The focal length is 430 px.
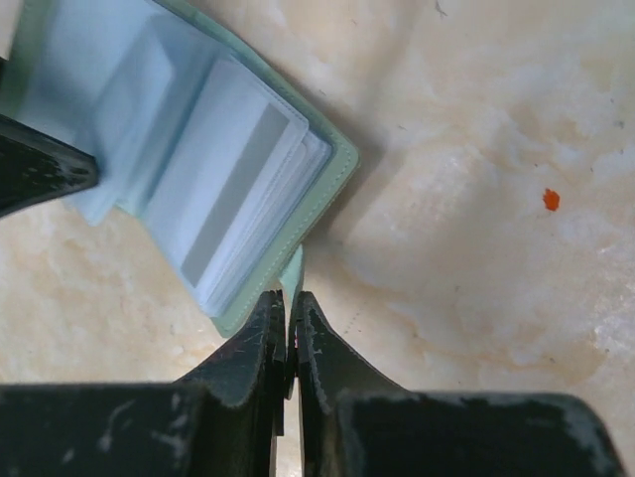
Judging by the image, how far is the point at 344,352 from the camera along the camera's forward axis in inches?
3.61

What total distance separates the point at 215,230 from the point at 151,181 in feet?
0.137

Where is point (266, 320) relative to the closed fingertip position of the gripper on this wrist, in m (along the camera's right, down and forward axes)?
(-0.004, 0.000, -0.038)

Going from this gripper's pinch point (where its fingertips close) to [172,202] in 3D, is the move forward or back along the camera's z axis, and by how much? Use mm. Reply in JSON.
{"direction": "forward", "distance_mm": 40}

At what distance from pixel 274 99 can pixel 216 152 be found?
0.033 meters

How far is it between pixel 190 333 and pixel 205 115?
0.369ft

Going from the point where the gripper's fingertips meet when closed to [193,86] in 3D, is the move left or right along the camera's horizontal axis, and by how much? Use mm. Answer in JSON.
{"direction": "left", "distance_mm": 41}

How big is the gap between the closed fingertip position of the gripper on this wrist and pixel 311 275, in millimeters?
37

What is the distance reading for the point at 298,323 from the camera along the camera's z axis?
117 mm

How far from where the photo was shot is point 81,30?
156mm

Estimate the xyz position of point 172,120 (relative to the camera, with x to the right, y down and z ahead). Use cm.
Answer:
(-6.1, -5.0, 17.9)

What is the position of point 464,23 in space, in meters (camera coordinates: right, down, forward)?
(0.049, -0.071, 0.144)

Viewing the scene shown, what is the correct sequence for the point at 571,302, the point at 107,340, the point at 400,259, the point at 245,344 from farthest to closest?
the point at 107,340
the point at 400,259
the point at 571,302
the point at 245,344

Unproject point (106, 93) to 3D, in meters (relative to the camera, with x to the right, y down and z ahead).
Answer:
(-0.084, -0.058, 0.168)

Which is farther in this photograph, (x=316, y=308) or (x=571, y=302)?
(x=571, y=302)

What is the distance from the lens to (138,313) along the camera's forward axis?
9.37 inches

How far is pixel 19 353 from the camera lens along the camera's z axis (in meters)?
0.303

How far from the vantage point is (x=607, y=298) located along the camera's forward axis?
0.139 meters

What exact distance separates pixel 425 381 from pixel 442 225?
6.2 cm

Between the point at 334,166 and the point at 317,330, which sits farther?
the point at 334,166

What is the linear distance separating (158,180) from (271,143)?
63 millimetres

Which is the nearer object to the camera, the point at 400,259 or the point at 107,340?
the point at 400,259

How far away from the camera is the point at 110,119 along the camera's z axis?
0.174 meters

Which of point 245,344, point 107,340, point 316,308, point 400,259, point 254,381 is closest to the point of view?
point 254,381

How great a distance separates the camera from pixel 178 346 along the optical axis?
8.98 inches

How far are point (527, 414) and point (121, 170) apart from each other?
7.34 inches

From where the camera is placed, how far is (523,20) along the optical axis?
0.137m
